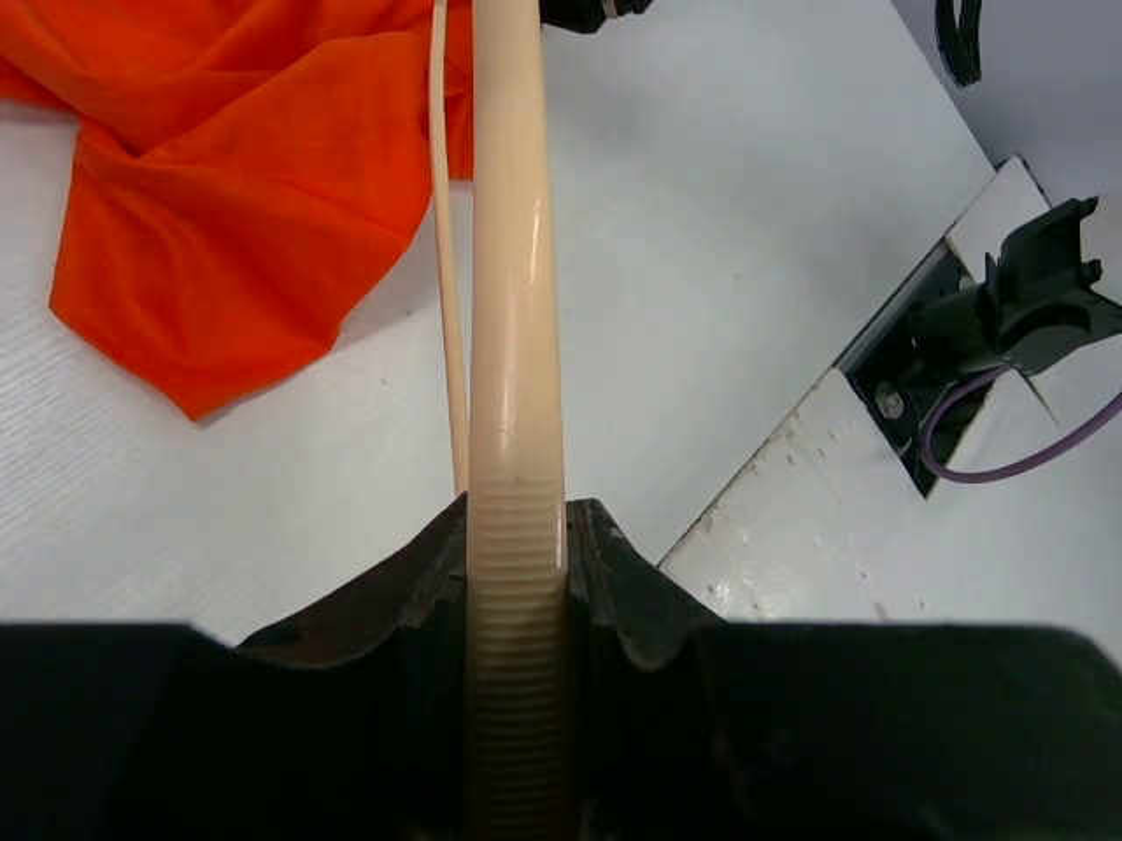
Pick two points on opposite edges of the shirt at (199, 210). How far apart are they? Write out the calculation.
True span ≈ 15.0 cm
Edges: (65, 210), (426, 210)
Span in the image = 426 − 65 = 361 px
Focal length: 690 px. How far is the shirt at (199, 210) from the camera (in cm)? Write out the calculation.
Distance from the camera = focal length × true span / span in the image = 690 × 15.0 / 361 = 28.7 cm
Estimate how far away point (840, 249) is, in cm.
52.0
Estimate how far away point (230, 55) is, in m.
0.299
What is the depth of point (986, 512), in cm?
54.4
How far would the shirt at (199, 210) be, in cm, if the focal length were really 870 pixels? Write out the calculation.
Distance from the camera = focal length × true span / span in the image = 870 × 15.0 / 361 = 36.1 cm
